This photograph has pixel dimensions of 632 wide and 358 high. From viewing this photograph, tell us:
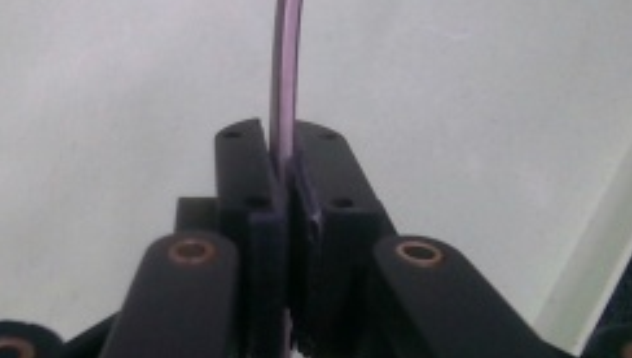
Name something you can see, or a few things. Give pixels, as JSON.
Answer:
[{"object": "fork", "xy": [283, 68]}]

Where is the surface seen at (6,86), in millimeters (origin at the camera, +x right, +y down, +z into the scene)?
(-88, -27, 151)

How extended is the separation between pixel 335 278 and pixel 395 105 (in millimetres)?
111

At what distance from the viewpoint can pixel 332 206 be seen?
0.277ft

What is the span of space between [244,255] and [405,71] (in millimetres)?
124

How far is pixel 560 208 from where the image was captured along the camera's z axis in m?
0.197

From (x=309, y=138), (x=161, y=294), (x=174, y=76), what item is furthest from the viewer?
(x=174, y=76)

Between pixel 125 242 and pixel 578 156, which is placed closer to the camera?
pixel 125 242

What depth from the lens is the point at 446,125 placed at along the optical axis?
19.1 centimetres

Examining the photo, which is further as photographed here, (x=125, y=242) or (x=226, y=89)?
(x=226, y=89)

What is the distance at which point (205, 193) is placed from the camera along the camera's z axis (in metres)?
0.162

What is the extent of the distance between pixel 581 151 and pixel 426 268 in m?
0.147

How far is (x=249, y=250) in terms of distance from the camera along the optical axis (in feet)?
0.270

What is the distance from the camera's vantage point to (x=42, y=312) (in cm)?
14.0

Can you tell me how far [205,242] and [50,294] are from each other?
8.8 cm

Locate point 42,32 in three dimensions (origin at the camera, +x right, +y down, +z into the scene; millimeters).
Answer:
(-80, -43, 158)

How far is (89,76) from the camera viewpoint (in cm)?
15.9

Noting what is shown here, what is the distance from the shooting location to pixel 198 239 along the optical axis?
7.8 centimetres
